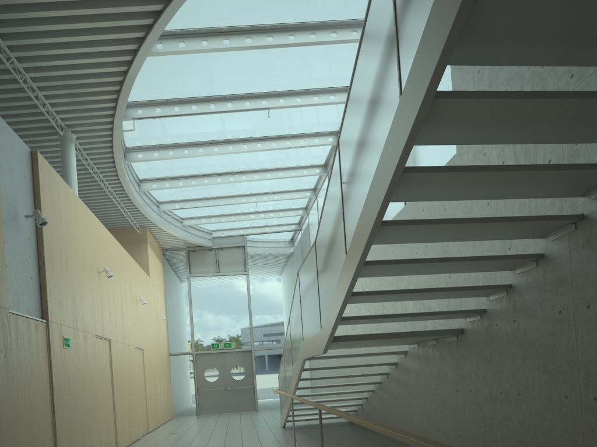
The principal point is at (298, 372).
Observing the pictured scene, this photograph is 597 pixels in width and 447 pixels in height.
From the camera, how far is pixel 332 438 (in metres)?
8.82

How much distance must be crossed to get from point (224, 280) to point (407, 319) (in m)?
12.6

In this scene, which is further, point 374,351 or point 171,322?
point 171,322

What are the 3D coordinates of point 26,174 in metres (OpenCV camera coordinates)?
(-3.17, -2.30, 5.78)

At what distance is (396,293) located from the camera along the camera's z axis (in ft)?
14.2

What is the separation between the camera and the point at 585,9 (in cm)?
204

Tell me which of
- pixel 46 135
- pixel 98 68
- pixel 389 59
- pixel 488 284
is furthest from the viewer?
pixel 46 135

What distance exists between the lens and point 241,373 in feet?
55.6

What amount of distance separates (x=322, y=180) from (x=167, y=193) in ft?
13.1

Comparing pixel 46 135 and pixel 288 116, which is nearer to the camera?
pixel 46 135

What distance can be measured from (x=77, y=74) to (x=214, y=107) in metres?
2.71

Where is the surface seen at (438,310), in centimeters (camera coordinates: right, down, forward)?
(171, -75, 608)

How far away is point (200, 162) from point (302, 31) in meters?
4.69

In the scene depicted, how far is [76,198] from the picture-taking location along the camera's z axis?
7381mm

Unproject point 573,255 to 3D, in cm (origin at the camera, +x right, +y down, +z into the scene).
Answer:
(201, -85, 362)

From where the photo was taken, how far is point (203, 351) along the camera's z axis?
54.8 feet

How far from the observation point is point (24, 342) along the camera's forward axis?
5.30 meters

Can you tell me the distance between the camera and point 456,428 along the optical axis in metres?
5.80

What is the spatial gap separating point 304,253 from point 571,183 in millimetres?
13841

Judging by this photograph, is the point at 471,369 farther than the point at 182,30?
No

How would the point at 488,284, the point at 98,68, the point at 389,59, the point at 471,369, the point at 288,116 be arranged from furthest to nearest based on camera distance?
the point at 288,116 > the point at 98,68 > the point at 471,369 > the point at 488,284 > the point at 389,59

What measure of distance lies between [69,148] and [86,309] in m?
2.56

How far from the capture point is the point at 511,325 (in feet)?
14.7
